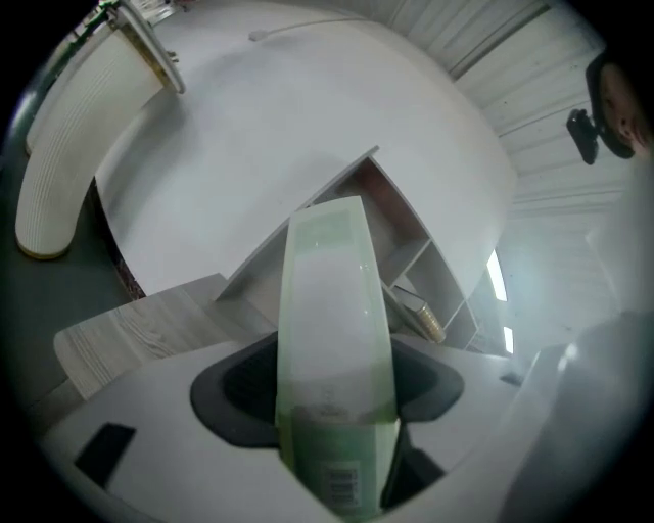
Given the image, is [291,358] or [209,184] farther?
[209,184]

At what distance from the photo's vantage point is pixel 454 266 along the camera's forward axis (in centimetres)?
62.0

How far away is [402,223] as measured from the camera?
0.47 metres

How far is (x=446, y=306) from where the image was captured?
1.692 feet

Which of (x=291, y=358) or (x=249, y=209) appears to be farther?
(x=249, y=209)

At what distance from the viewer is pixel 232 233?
441 millimetres

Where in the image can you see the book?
[332, 338]

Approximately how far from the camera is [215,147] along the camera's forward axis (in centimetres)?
39.9

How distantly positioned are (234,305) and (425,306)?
528mm

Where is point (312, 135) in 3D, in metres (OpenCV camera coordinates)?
(-0.061, -0.451, 0.460)

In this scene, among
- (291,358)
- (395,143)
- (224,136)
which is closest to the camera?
(291,358)

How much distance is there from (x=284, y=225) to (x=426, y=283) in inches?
23.29

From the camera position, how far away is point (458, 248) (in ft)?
2.03

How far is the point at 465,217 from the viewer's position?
616 mm

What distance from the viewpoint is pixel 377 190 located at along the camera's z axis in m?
0.45

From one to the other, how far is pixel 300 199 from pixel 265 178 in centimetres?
14.1

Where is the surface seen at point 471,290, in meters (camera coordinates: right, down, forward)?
(0.791, 0.164, 0.670)

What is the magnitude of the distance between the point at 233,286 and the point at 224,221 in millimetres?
225
